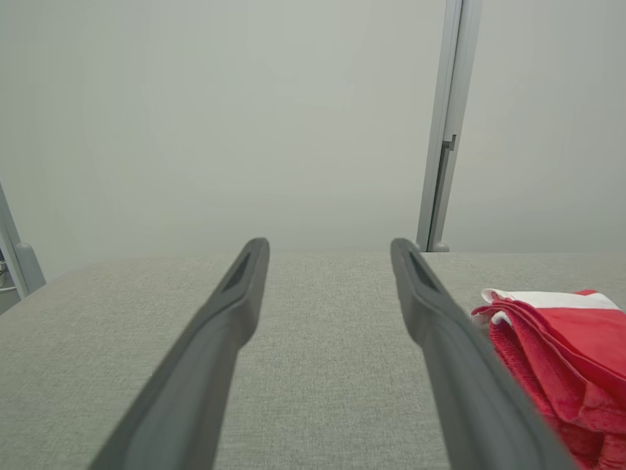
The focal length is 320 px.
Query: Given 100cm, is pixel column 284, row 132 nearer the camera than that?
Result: Yes
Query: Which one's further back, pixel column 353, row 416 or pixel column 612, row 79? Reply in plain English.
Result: Probably pixel column 612, row 79.
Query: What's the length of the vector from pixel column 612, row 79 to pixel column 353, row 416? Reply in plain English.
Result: Around 83.6cm, point to point.
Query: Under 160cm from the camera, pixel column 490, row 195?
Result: Yes
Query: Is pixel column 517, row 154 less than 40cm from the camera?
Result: No
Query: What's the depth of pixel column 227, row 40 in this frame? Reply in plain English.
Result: 61.7cm, roughly.
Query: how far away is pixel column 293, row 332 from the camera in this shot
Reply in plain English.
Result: Maybe 31.5cm.
